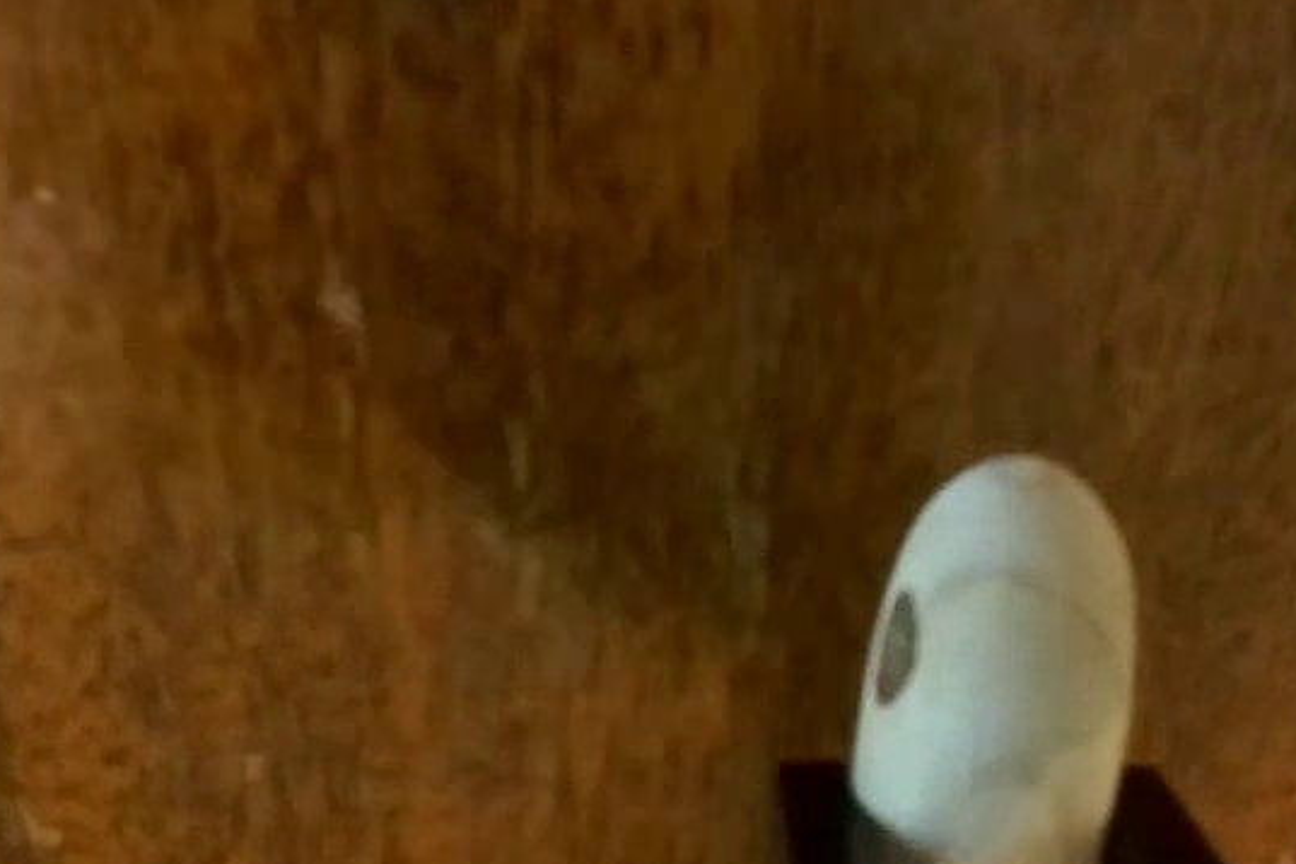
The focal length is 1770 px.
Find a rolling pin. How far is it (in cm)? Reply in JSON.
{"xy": [1005, 686], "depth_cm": 14.6}
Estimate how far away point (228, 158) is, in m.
0.145
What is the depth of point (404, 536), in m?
0.167
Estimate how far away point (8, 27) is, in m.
0.136
